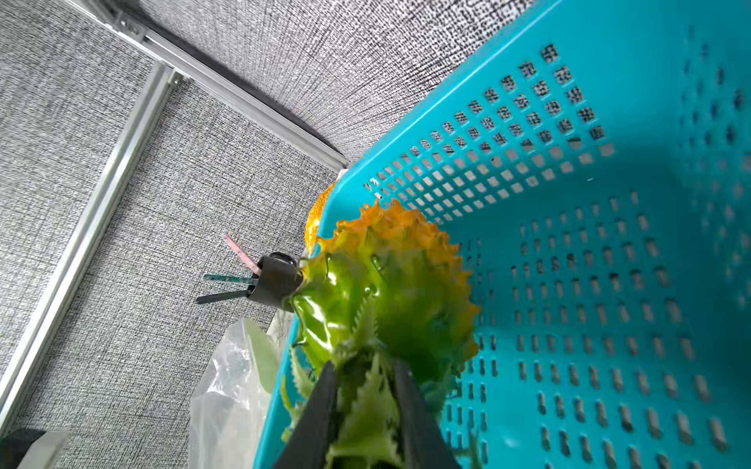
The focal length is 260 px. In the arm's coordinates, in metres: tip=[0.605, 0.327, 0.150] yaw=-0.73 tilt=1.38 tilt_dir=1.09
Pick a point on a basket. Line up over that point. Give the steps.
Basket: at (568, 243)
Going straight down, the gripper lands at: (535, 426)
Error right in the image ≈ 0.063 m
Error up in the image ≈ 0.081 m
Image right, in the arm's axes = (cos(yaw), sin(yaw)) = (cos(-0.73), sin(-0.73)) = (0.745, -0.667)
Image up, in the arm's axes = (-sin(yaw), cos(yaw)) = (0.667, 0.745)
Move = error right × image right + error up × image up = 0.063 × (0.745, -0.667) + 0.081 × (0.667, 0.745) = (0.101, 0.018) m
Target = tip + move = (0.605, 0.327) + (0.101, 0.018) = (0.706, 0.345) m
Distance to move = √(0.101² + 0.018²) = 0.103 m
Already lined up (within 0.02 m)? 0.103 ≥ 0.02, so no
